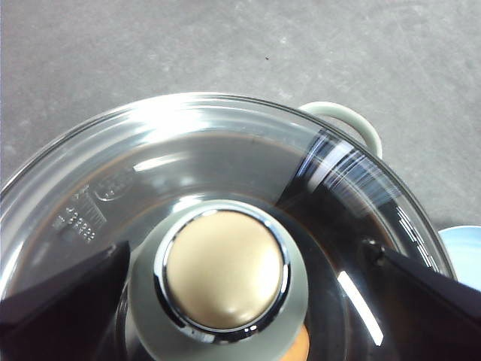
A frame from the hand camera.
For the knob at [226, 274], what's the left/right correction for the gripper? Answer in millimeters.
6 left
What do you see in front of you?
I see a clear lid with a pale green and tan knob on a pot, with dark gripper fingers on either side, all above a grey surface.
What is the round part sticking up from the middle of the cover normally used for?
It is normally used to grip the cover so it can be lifted off or put back on.
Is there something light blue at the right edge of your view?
Yes, part of a light blue object is visible at the right edge.
